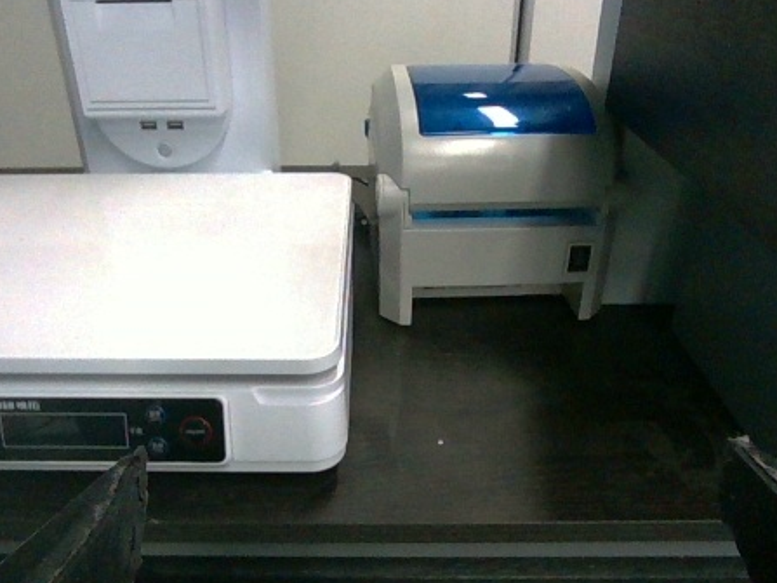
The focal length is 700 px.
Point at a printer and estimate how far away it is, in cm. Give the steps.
Location: (492, 157)
Opposite edges: (376, 195), (609, 188)
Apparent size = sqrt((609 - 376)^2 + (195 - 188)^2) = 233 px
Physical size ≈ 16.5 cm
Depth = focal length * physical size / apparent size = 700 * 16.5 / 233 = 49.6 cm
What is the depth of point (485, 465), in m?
0.421
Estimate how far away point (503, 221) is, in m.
0.512
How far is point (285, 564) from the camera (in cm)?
38.9
